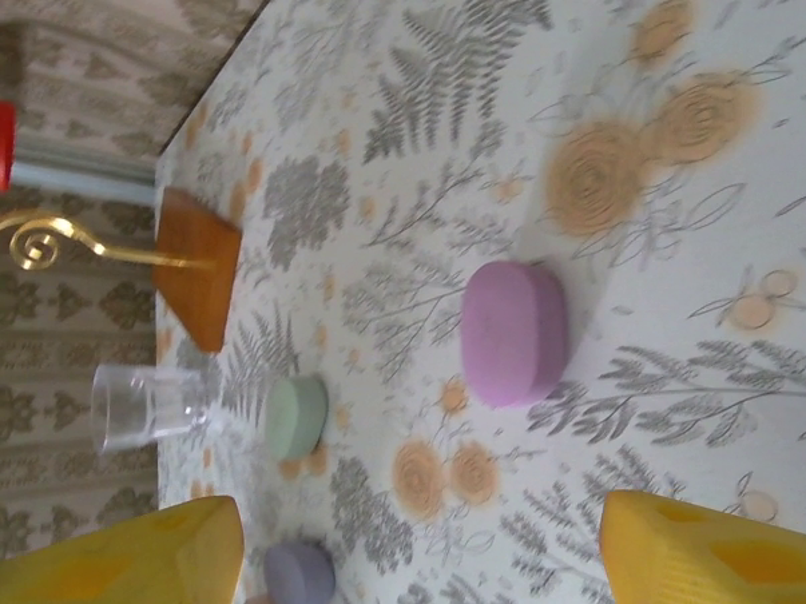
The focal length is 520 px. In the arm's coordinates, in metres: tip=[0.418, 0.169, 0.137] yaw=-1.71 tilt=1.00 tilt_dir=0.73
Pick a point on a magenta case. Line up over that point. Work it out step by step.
Magenta case: pixel (512, 332)
Spot straight below the gripper: (705, 454)
Gap right in the image ≈ -0.056 m
Gap up in the image ≈ 0.045 m
Image right, in the arm's axes = (cos(yaw), sin(yaw)) = (cos(-1.71), sin(-1.71)) = (-0.139, -0.990)
Image up, in the arm's axes = (-sin(yaw), cos(yaw)) = (0.990, -0.139)
Move = gap right × image right + gap up × image up = -0.056 × (-0.139, -0.990) + 0.045 × (0.990, -0.139) = (0.052, 0.049) m
Target = tip + move = (0.418, 0.169) + (0.052, 0.049) = (0.470, 0.218) m
Distance to move = √(0.052² + 0.049²) = 0.071 m
Lined up already (within 0.02 m)? 0.071 ≥ 0.02, so no
